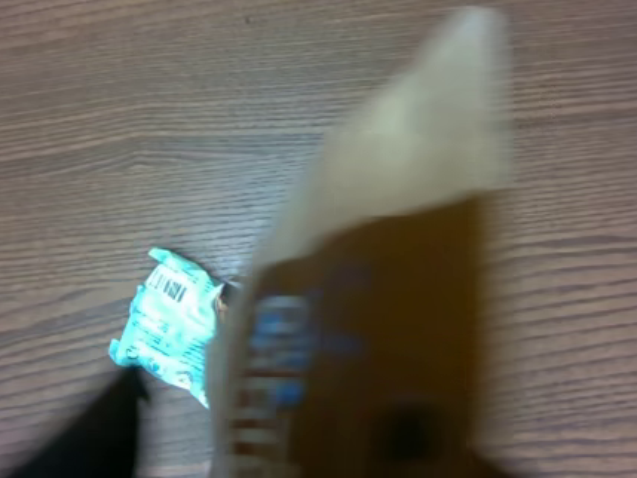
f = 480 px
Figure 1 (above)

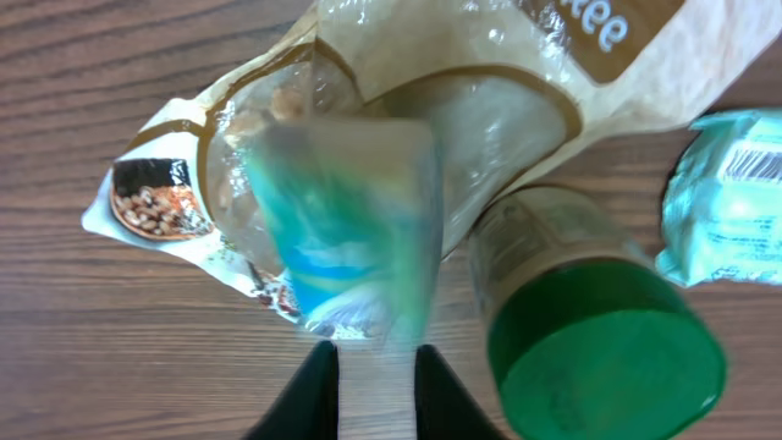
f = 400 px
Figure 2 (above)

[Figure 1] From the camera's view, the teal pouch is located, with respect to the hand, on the left.
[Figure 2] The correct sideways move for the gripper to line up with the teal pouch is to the right.
